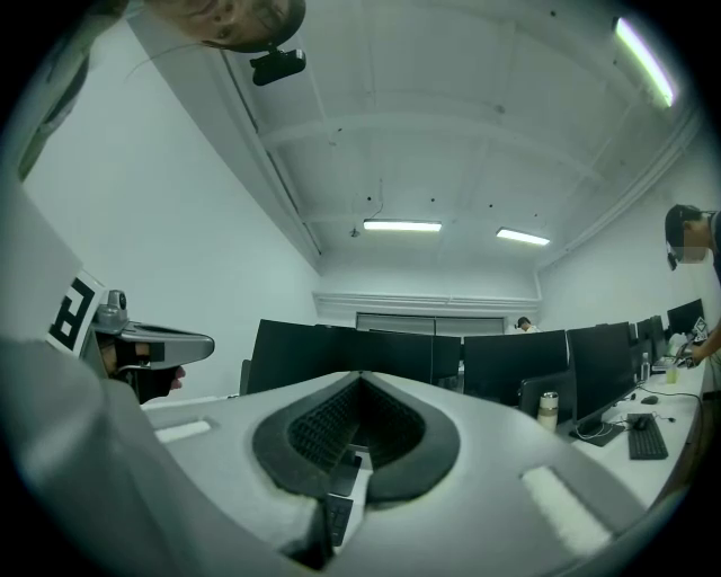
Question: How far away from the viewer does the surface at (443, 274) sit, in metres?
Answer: 3.533 metres.

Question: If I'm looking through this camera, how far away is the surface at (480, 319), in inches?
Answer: 139.2 inches.

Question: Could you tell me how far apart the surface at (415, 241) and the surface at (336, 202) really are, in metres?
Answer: 1.843 metres.

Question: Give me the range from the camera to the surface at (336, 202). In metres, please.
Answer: 2.872 metres.

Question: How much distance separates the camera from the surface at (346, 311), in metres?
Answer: 3.813 metres.

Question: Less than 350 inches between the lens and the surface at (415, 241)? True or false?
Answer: True.

